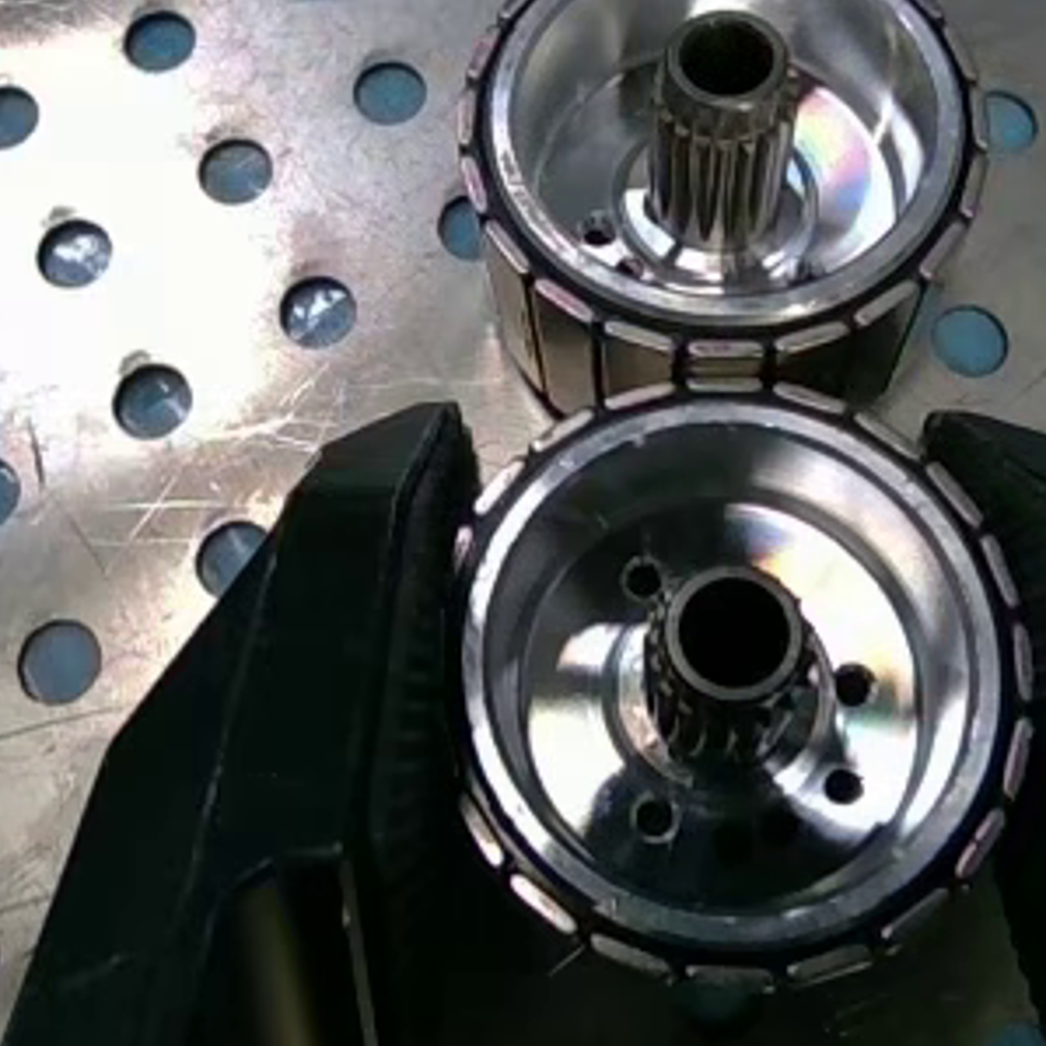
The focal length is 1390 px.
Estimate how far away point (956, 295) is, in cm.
11.8
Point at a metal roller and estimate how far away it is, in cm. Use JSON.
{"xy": [739, 662], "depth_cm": 8.6}
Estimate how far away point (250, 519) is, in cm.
11.0
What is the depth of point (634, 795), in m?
0.082
